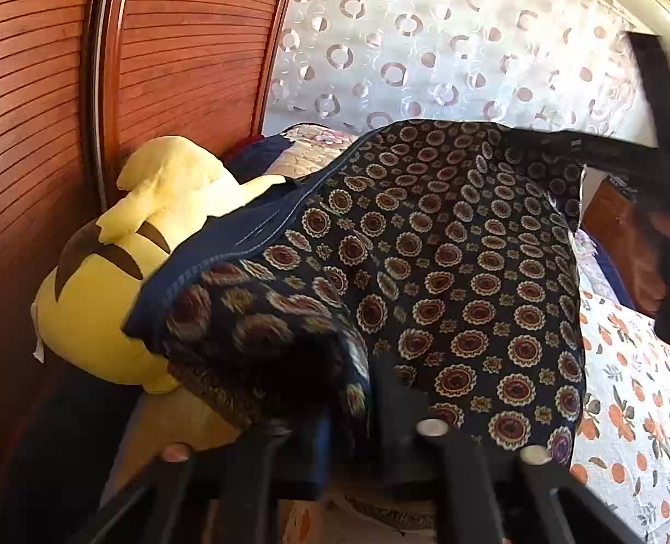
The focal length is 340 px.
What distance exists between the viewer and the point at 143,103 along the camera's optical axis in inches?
16.72

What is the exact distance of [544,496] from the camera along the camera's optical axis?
0.047 meters

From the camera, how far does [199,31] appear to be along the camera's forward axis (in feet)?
1.569

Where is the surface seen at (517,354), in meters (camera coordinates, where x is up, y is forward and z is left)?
(-0.033, 0.117, -0.073)

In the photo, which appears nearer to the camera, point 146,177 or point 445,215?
point 445,215

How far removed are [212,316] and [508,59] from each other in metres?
2.114

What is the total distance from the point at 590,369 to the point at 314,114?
195.9 centimetres

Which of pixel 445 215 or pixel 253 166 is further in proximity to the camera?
pixel 253 166

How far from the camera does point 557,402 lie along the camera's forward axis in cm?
9.9

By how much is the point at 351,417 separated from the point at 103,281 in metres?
0.337

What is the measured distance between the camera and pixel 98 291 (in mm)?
298

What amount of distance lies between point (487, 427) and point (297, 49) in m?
2.049

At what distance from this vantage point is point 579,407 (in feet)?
0.325

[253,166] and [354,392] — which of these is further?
[253,166]

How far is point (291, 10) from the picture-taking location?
1.467 meters

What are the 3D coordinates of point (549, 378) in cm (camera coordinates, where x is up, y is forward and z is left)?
(-4.2, 10.7, -8.4)

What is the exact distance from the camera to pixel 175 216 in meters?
0.370
